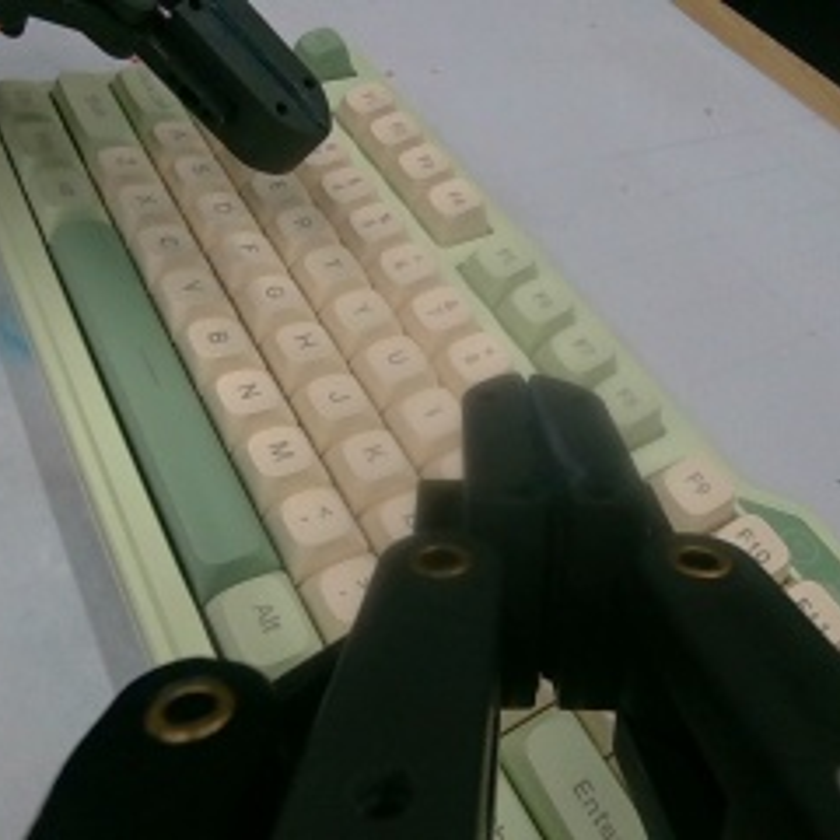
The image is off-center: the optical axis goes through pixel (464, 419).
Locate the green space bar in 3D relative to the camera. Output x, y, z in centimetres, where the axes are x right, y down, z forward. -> (-5.2, 2.3, 15.9)
